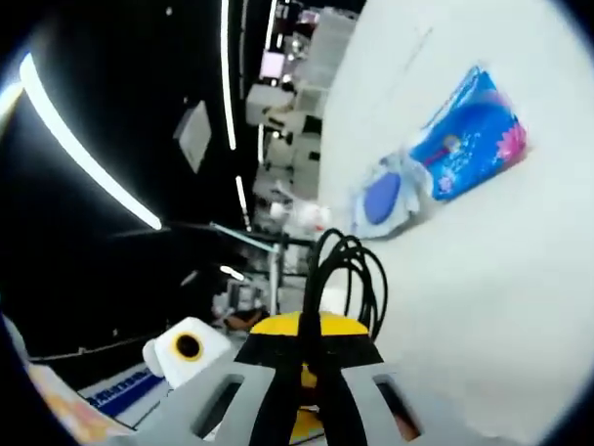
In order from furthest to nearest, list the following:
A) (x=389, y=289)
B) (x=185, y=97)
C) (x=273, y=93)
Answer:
1. (x=273, y=93)
2. (x=185, y=97)
3. (x=389, y=289)

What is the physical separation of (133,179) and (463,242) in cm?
309.1

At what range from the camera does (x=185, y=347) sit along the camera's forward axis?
0.135m

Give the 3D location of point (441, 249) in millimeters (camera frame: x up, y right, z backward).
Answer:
(-29, 149, -176)

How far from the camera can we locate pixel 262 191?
4882mm

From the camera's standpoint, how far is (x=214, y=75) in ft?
9.682

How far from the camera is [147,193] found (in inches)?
95.57

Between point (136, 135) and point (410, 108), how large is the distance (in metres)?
2.924

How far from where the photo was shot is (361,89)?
0.460 metres

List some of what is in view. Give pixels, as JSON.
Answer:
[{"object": "clear packet", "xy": [384, 198]}]

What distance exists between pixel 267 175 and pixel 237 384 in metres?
4.895

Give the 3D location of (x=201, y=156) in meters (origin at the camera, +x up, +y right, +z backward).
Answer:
(1.148, -1.679, -3.231)

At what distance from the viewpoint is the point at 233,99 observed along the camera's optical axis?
3792mm

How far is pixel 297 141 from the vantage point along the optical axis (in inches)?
169.32

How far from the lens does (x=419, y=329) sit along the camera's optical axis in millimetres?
178

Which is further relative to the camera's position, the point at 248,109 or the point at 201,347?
the point at 248,109

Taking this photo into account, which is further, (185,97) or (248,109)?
(248,109)

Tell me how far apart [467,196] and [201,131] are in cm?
362.0
